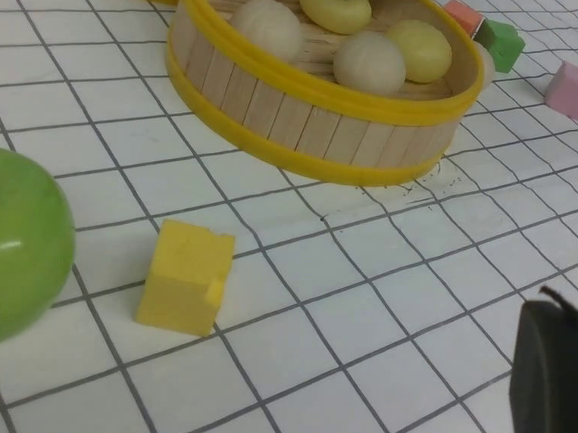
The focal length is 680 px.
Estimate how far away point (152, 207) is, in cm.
36.4
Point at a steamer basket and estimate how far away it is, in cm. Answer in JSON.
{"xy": [345, 135], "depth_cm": 40.9}
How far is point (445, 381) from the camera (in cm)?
34.3
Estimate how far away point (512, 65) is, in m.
0.65
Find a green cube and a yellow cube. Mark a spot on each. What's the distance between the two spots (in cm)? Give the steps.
Green cube: at (497, 35), depth ~ 62.1 cm
Yellow cube: at (194, 251), depth ~ 30.5 cm
Difference in the image plane ~ 26.8 cm
Depth difference = 62.1 - 30.5 = 31.6 cm
Total distance = sqrt(difference in the image plane**2 + depth difference**2) = sqrt(26.8**2 + 31.6**2) = 41.4 cm
